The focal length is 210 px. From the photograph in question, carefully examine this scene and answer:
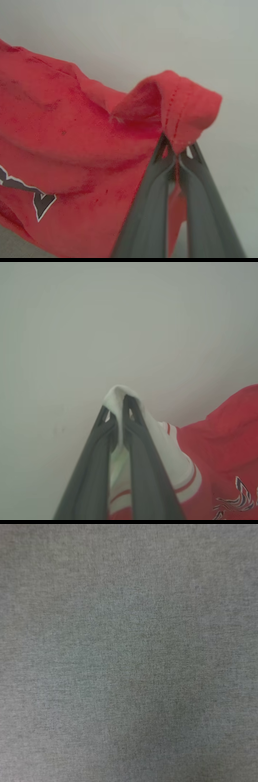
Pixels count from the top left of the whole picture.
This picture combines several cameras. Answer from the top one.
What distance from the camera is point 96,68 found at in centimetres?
30.5

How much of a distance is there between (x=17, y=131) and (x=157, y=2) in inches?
8.11

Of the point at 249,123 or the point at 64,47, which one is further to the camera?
the point at 64,47

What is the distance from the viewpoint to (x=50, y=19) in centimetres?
29.5

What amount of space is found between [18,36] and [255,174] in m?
0.41

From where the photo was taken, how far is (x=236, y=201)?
32.4 cm

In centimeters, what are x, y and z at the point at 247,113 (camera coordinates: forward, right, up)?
(23.7, 15.0, 2.0)

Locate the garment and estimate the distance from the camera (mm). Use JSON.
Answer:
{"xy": [32, 127], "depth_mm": 235}

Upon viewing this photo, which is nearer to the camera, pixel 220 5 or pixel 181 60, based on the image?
pixel 220 5

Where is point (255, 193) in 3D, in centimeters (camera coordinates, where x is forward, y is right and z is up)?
(30.0, 20.2, -10.6)

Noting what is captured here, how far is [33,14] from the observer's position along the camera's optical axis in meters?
0.30

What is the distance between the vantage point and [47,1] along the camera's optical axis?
0.928 ft

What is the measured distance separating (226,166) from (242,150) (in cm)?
4.2

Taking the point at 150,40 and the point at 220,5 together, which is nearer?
the point at 220,5

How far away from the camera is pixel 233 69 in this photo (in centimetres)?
21.8

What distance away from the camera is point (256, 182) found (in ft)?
0.94

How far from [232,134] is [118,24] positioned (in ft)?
0.68

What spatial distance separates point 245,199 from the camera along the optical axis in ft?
1.03
